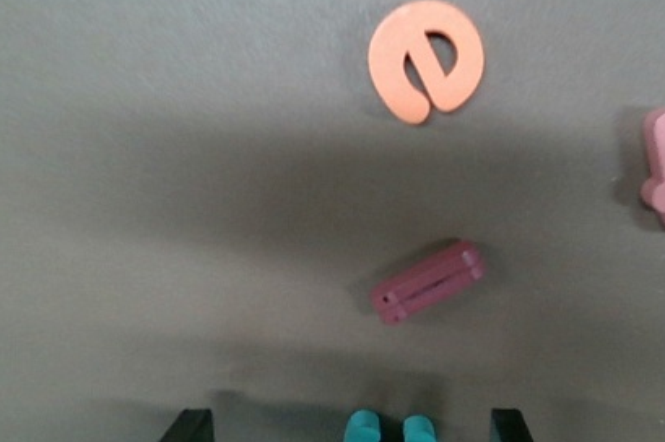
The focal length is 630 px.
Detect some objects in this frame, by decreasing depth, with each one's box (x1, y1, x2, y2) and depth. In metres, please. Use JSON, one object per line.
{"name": "dark pink plastic piece", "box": [371, 240, 485, 325], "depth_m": 0.153}
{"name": "orange letter", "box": [367, 0, 485, 125], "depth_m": 0.140}

